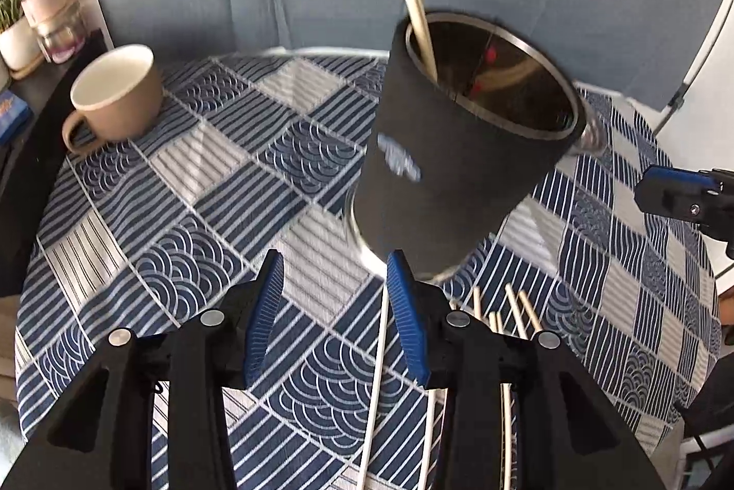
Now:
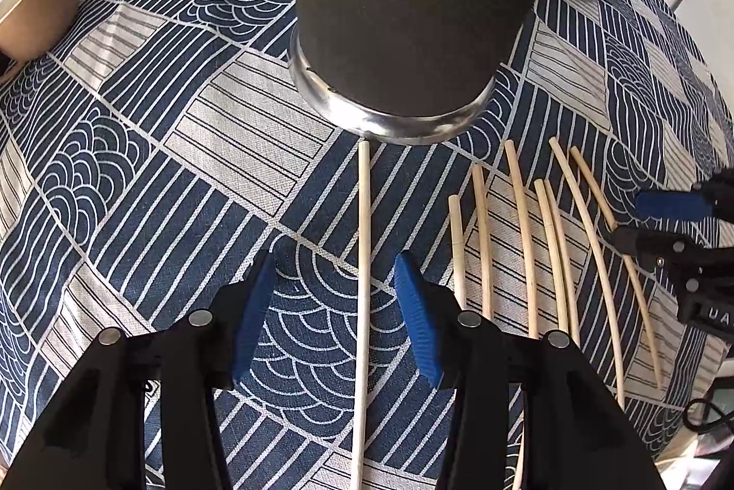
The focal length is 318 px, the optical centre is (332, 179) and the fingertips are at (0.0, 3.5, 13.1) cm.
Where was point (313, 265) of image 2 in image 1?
[349, 355]
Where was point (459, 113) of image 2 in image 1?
[451, 267]
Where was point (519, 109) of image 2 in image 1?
[488, 264]
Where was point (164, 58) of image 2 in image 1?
[250, 195]
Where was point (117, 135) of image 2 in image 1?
[213, 248]
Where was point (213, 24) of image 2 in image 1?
[287, 174]
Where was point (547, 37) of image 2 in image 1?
[522, 204]
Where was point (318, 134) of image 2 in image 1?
[359, 276]
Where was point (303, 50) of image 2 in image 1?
[353, 210]
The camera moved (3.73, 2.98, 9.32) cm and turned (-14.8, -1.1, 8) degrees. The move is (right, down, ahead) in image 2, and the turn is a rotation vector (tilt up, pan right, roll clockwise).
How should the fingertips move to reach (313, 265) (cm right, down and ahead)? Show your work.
Match in image 1: (349, 355)
Lens distortion: too large to triangulate
Estimated depth ≈ 12.7 cm
Right of the camera = (x − centre x) × depth ÷ focal length = (313 − 332) × 12.7 ÷ 318 = -0.8 cm
Down from the camera = (y − centre y) × depth ÷ focal length = (265 − 179) × 12.7 ÷ 318 = 3.4 cm
From the fingertips = (right, down, depth) − fingertips = (-0.8, 3.4, 12.7) − (0.0, 3.5, 13.1) = (-0.8, -0.1, -0.4) cm
Would the fingertips close on that exact spot? yes
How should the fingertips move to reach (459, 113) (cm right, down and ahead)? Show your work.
Match in image 1: (451, 267)
Lens distortion: too large to triangulate
Estimated depth ≈ 14.2 cm
Right of the camera ≈ 6.1 cm
Down from the camera ≈ -3.2 cm
From the fingertips = (right, down, depth) − fingertips = (6.1, -3.2, 14.2) − (0.0, 3.5, 13.1) = (6.1, -6.7, 1.1) cm
Would the fingertips close on that exact spot? no
